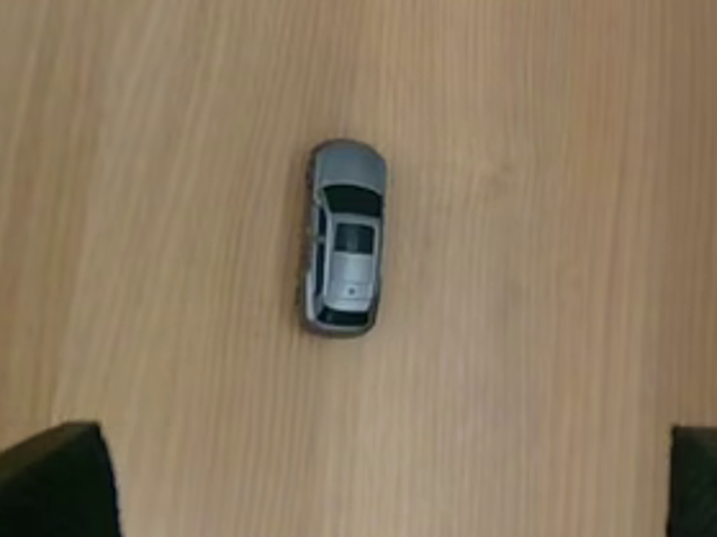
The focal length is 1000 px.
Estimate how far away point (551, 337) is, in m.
0.378
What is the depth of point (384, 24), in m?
0.375
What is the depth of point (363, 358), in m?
0.349
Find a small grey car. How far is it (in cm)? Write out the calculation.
Pixel: (340, 289)
Opposite edges: (338, 336), (350, 143)
Span in the image = √((350 − 338)² + (336 − 143)²) = 193 px
Actual span ≈ 6.6 cm
Depth = focal length × actual span ÷ span in the image = 1000 × 6.6 ÷ 193 = 34.2 cm
